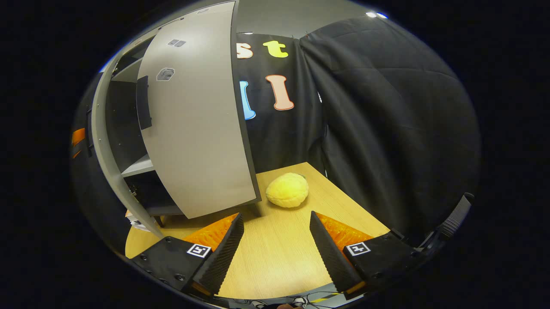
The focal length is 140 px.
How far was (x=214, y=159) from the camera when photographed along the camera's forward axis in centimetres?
32.0

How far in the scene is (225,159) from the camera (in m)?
0.333

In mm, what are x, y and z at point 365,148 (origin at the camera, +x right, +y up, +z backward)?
(499, 59, -651)

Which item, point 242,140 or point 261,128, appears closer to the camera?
point 242,140

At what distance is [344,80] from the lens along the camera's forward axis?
63.4 centimetres

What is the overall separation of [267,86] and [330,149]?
0.644 meters

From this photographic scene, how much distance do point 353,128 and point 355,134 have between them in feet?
0.129

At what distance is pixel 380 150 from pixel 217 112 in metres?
0.743

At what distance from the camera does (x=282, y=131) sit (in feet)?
2.831

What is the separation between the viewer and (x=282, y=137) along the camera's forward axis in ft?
2.867

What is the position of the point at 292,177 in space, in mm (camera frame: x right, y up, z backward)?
(67, -93, -544)

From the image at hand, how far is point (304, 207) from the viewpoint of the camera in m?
0.534

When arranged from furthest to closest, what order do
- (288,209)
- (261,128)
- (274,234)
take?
(261,128)
(288,209)
(274,234)

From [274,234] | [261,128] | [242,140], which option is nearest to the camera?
[242,140]

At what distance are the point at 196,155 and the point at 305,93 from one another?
34.46 inches

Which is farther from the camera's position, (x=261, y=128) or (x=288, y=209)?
(x=261, y=128)

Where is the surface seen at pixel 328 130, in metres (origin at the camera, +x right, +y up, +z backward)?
(0.373, 0.221, -0.913)

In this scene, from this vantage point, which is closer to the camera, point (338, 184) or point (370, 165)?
point (370, 165)

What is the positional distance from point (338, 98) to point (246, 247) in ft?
3.264

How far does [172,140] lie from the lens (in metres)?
0.258

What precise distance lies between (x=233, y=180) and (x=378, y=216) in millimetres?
837

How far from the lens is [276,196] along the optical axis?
1.680 feet

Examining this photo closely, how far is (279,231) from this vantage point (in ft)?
1.441
